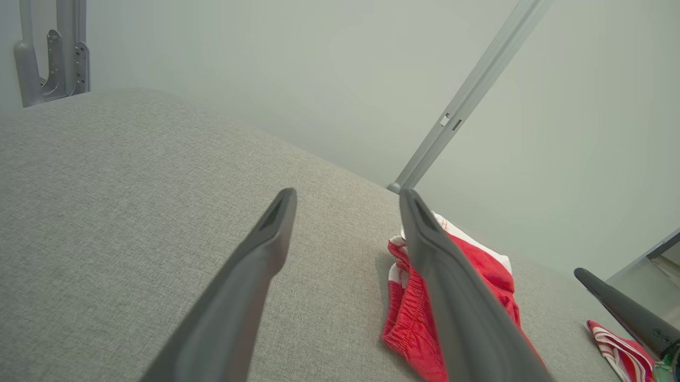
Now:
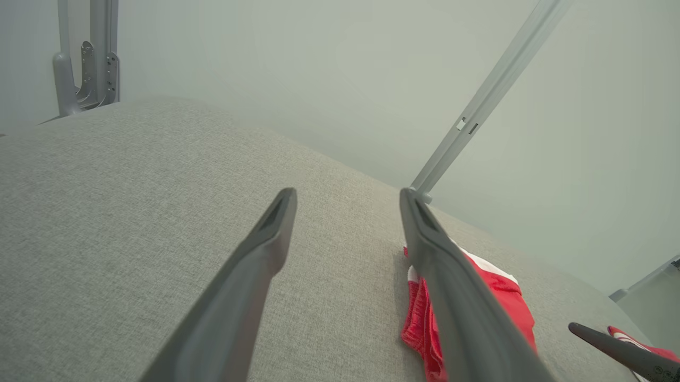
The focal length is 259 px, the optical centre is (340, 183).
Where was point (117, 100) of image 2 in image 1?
[85, 92]
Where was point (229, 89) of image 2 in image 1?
[207, 82]
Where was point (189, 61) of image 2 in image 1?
[164, 52]
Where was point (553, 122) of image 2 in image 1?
[534, 119]
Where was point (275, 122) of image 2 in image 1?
[256, 117]
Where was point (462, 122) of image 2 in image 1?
[446, 118]
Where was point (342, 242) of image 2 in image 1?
[319, 242]
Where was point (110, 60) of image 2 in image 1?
[79, 50]
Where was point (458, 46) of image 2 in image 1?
[442, 41]
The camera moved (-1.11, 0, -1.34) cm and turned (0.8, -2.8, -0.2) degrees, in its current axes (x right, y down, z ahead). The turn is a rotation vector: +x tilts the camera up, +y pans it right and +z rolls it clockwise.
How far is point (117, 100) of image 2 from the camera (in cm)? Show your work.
Same point in image 1: (85, 92)
Lens distortion: too large to triangulate
Depth ≈ 69.5 cm
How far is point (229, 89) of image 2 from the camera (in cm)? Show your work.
Same point in image 1: (207, 82)
Lens distortion: small
Without the rotation = (207, 82) rotated by (-0.8, 2.8, 0.2) degrees = (224, 88)
Parallax in x = 224 - 229 = -5 px, too small to triangulate
Depth ≈ 70.8 cm
